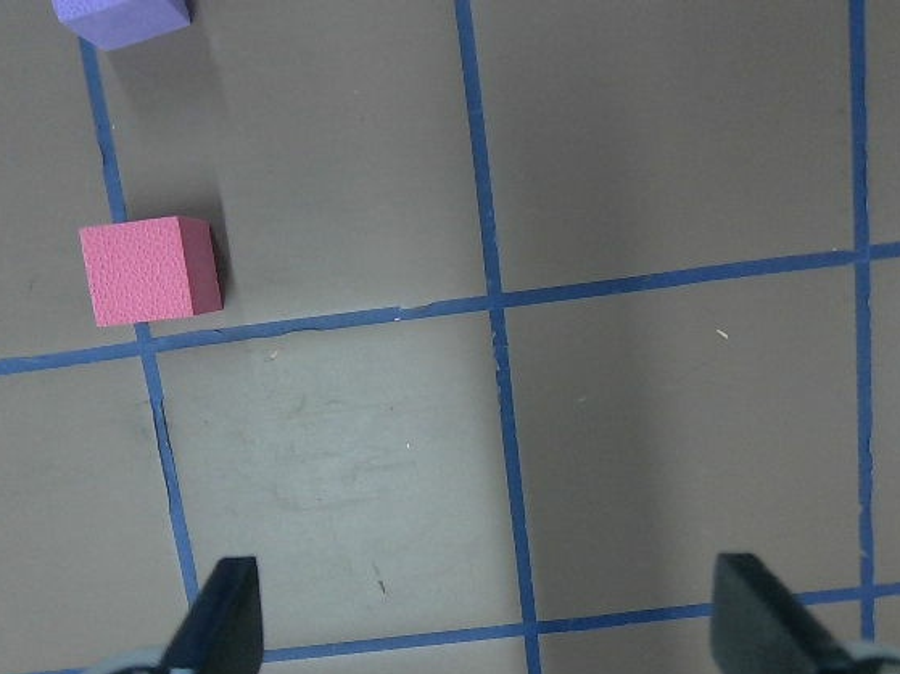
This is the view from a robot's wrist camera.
Input: Work out how far the gripper fingertips are from the pinkish-red block at pixel [152, 271]. Answer in centimetres.
Output: 35.0
